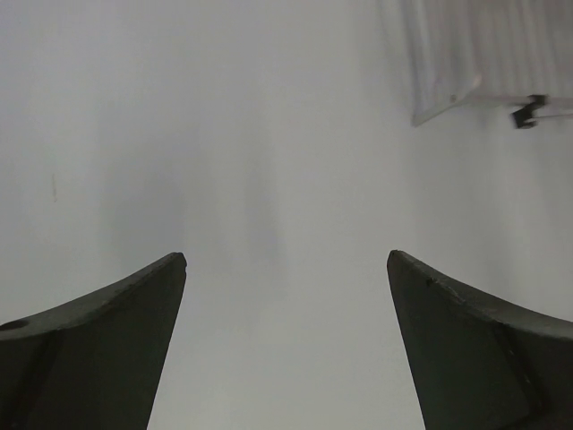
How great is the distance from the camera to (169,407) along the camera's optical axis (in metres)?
0.31

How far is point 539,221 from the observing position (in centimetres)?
44.4

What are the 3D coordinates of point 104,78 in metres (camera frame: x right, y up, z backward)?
(-0.173, 0.130, -0.324)

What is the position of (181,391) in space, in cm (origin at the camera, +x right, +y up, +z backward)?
(-9.8, -15.8, -31.6)

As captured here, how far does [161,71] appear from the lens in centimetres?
33.9

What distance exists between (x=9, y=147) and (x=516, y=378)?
1.244 feet

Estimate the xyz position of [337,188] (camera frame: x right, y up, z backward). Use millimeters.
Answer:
(52, 31, -376)

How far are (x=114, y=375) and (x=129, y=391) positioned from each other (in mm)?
11

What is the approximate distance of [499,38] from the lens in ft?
1.41

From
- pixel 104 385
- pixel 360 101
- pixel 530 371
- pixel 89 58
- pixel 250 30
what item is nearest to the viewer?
pixel 530 371

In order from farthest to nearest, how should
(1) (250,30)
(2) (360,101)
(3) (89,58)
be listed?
(2) (360,101)
(1) (250,30)
(3) (89,58)

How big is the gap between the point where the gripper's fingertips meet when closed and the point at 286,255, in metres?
0.20

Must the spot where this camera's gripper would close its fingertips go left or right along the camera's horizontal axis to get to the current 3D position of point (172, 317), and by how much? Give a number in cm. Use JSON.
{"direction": "left", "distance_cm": 4.3}

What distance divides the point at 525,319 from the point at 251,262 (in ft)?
0.93

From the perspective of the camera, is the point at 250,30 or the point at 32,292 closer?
the point at 32,292

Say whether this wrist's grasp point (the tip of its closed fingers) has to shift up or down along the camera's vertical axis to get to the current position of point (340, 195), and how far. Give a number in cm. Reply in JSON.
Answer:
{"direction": "up", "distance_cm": 4.1}

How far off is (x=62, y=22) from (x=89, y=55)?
0.04 metres

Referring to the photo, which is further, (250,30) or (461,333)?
(250,30)

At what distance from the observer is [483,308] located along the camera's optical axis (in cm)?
8.4

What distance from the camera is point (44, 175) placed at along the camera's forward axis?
30.4 cm

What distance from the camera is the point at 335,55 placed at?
0.39m

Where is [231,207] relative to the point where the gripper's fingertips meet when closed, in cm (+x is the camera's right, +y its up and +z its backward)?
(-5.5, 2.8, -19.4)

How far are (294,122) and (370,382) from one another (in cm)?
28.4

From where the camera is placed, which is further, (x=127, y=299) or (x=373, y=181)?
(x=373, y=181)

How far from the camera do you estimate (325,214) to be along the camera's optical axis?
369mm

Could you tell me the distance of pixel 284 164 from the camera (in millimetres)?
362

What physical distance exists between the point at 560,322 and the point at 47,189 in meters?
0.36
